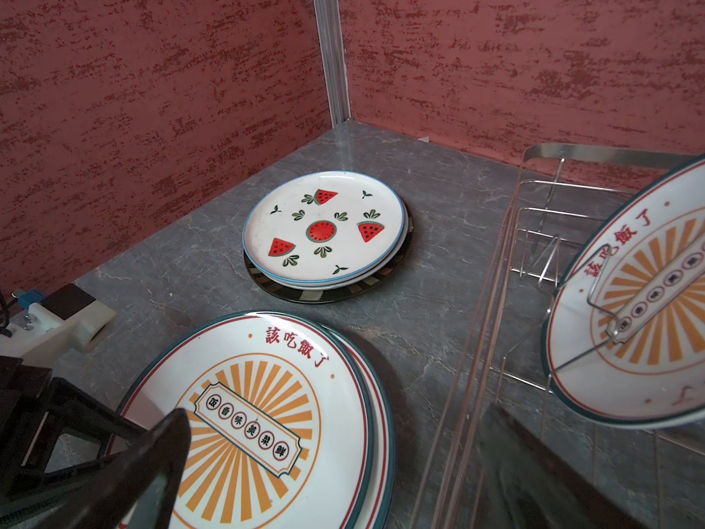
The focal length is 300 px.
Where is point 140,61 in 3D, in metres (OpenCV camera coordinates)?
(-0.316, -0.283, 0.411)

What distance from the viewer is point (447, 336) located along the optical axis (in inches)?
11.96

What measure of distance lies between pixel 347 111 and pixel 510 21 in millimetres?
374

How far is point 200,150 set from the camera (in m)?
0.527

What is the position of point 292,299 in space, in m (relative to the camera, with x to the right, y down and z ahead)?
(-0.067, 0.035, 0.321)

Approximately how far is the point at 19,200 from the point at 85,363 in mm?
255

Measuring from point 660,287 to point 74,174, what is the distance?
66.4cm

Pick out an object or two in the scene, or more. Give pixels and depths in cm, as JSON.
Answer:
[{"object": "dark striped plate", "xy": [310, 296], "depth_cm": 32.2}, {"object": "dish rack", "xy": [484, 321], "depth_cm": 30.5}]

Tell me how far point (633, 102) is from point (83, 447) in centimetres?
68.0

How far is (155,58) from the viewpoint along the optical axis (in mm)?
422

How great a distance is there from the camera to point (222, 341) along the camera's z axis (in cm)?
28.7

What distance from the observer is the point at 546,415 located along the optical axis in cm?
25.1

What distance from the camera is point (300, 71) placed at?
0.603 metres

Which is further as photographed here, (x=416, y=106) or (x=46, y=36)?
(x=416, y=106)

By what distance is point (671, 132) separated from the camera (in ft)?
1.189

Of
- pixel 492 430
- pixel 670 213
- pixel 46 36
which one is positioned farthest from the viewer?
pixel 46 36

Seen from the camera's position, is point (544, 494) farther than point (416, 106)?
No

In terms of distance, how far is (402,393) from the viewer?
272mm
